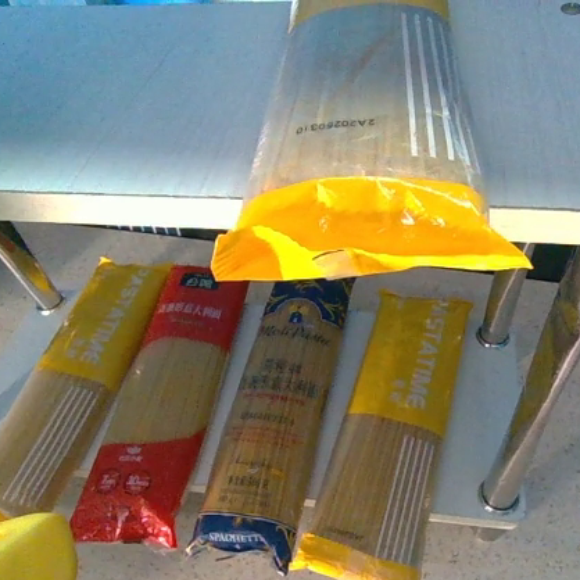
- which direction does the red pack near (129, 502) need to be dragged to reach the shelf yellow pack near (364, 540), right or left?
- Right
- Is the 20 centimeters finger gap wide enough to fit the red pack near (129, 502)? Return a boolean.
- True
